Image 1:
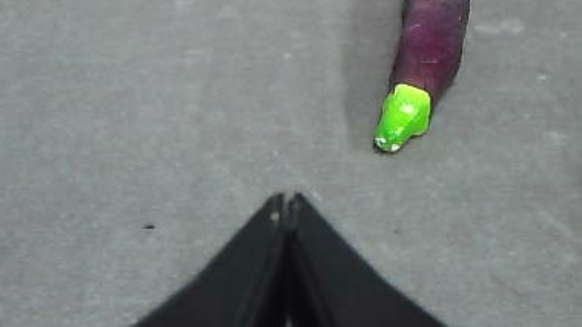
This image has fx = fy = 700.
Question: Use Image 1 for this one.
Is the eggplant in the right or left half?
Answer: right

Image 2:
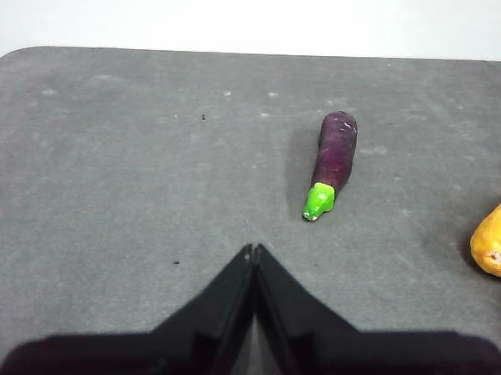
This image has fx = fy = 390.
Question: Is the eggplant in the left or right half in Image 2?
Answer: right

